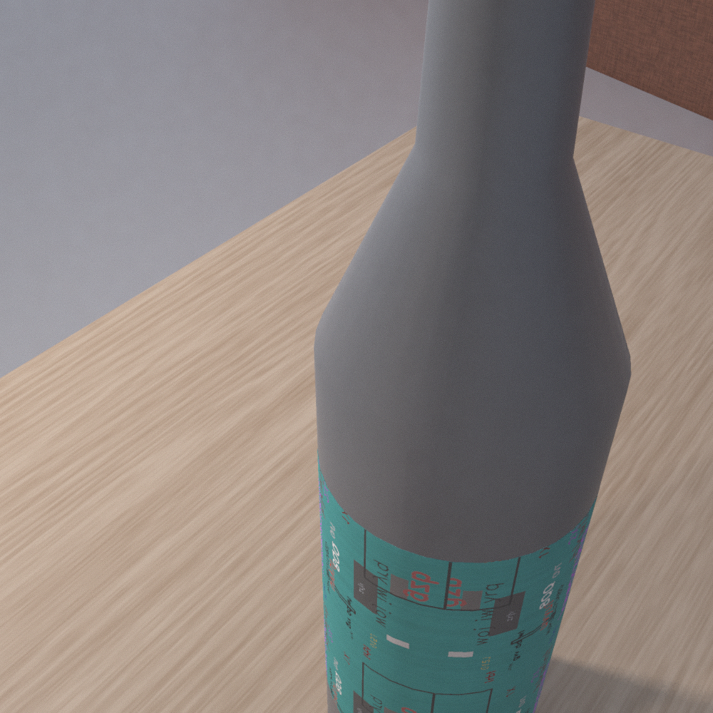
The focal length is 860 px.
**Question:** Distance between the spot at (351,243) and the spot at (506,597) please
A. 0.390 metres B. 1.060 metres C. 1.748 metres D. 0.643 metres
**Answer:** A. 0.390 metres

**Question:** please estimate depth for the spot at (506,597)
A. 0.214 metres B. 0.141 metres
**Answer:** A. 0.214 metres

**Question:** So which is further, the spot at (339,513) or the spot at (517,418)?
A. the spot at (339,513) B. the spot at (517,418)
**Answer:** A. the spot at (339,513)

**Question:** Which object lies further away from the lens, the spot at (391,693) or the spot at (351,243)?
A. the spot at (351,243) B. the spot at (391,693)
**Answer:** A. the spot at (351,243)

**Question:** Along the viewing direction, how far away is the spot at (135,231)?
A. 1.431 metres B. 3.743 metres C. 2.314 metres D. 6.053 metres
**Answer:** C. 2.314 metres

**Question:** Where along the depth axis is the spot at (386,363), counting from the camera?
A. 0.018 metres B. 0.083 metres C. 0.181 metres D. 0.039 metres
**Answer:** C. 0.181 metres

